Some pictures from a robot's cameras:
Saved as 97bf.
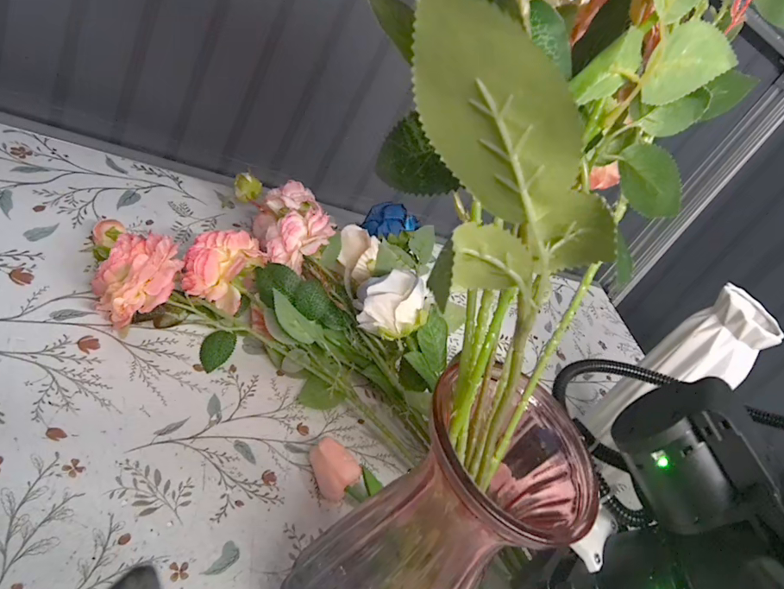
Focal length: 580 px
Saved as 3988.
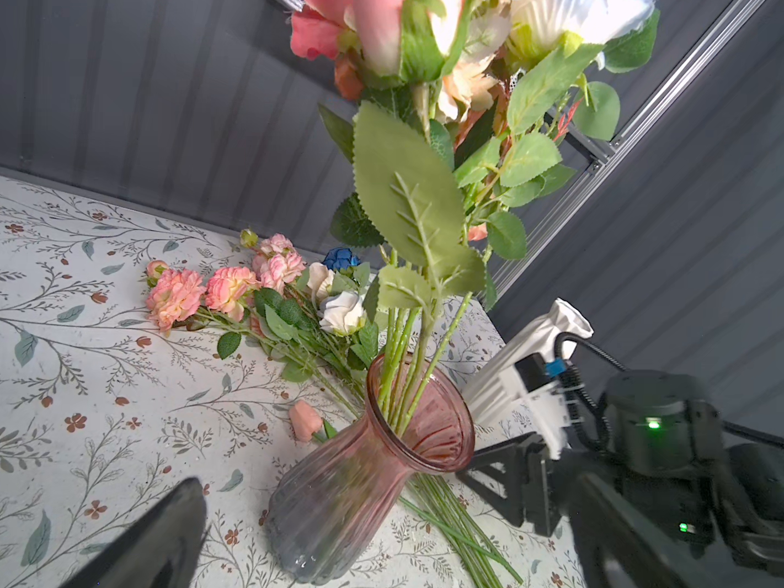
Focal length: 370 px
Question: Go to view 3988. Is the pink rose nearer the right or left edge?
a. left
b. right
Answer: a. left

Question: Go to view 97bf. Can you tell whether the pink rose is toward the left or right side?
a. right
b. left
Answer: b. left

